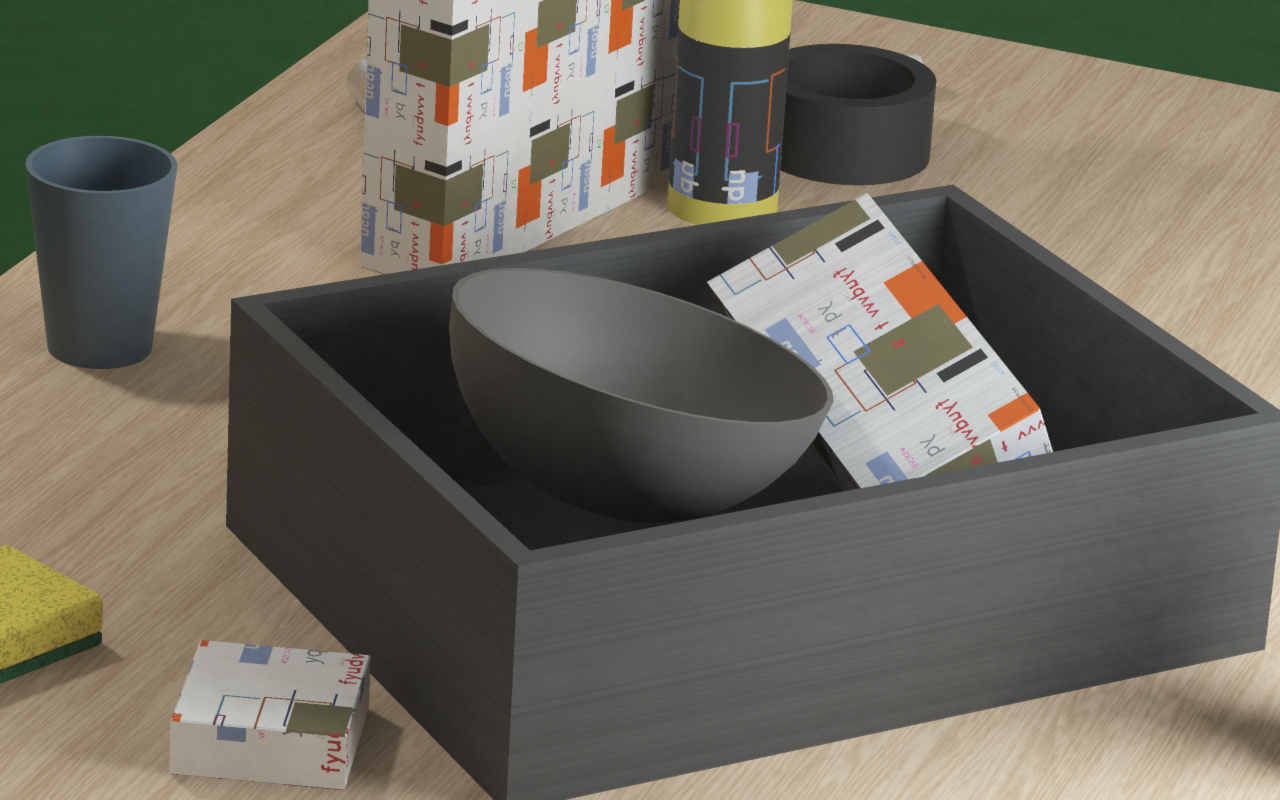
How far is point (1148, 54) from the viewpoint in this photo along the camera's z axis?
5.591 m

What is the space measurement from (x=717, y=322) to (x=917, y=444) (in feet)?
0.414

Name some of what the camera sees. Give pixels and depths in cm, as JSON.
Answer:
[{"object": "box", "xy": [883, 352], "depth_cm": 232.0}, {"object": "cup", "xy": [100, 245], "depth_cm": 249.8}]

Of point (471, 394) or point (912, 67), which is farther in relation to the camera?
point (912, 67)

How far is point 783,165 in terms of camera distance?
9.284ft

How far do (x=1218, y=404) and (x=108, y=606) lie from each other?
1.725 ft

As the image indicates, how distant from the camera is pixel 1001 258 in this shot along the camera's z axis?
245.8cm

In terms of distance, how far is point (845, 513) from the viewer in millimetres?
2168

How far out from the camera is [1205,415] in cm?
231.7

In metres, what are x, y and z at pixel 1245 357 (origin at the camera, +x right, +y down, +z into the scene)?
(0.322, -0.023, 2.630)

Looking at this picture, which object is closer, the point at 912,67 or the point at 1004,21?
the point at 912,67

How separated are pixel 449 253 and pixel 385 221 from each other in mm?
41

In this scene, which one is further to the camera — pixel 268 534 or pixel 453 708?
pixel 268 534

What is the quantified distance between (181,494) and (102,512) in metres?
0.043

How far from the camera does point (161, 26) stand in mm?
5498

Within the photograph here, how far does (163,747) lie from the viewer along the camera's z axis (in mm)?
2180

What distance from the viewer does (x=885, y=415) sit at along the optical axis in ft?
7.527

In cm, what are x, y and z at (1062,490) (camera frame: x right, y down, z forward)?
(19.0, 4.1, 222.3)
